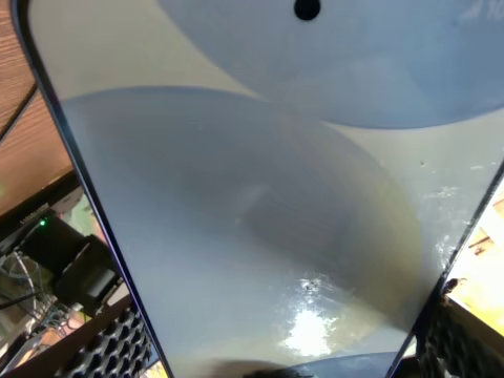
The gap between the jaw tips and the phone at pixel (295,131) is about 5.5 centimeters.
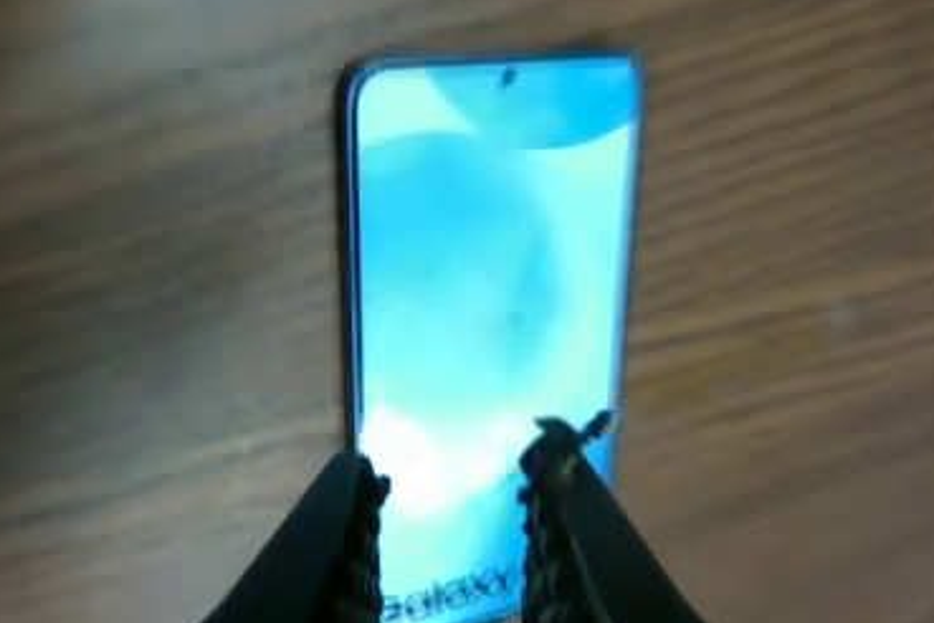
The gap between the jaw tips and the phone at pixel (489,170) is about 10.6 centimeters.
